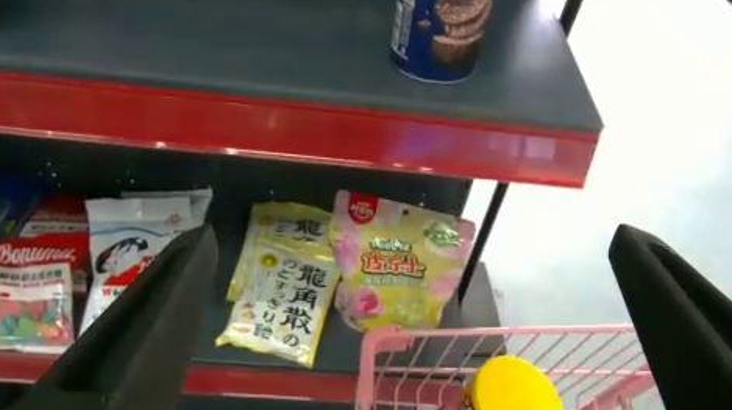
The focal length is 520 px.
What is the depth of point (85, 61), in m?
0.35
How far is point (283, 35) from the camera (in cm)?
41.0
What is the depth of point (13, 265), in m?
0.69
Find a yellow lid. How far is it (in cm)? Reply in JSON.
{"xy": [514, 393], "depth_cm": 36.5}
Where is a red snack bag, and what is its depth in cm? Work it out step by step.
Location: (27, 317)
Opposite edges: (20, 349), (41, 236)
Size in pixels = √((41 − 20)² + (349 − 236)²) = 115 px
True size ≈ 15.9 cm
Depth = focal length × true size / size in pixels = 520 × 15.9 / 115 = 71.9 cm
